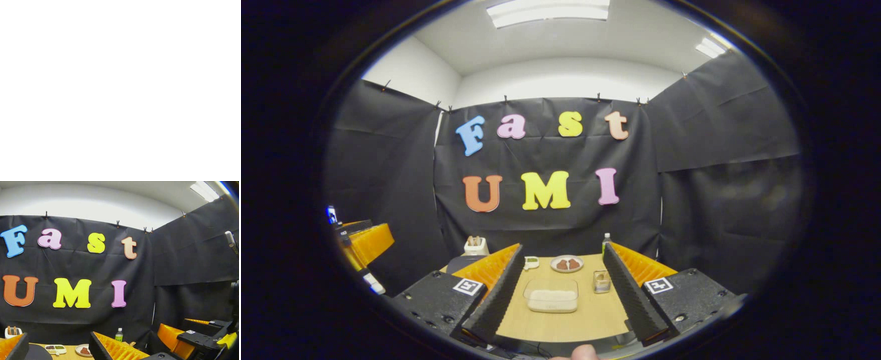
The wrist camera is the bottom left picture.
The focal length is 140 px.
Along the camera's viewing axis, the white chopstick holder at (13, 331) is 582 millimetres out.
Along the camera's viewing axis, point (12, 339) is 80 millimetres out.
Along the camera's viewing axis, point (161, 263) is 1424 millimetres out.
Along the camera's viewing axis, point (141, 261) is 1386 millimetres out.
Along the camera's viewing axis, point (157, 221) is 2059 millimetres out.
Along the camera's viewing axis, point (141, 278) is 1338 millimetres out.
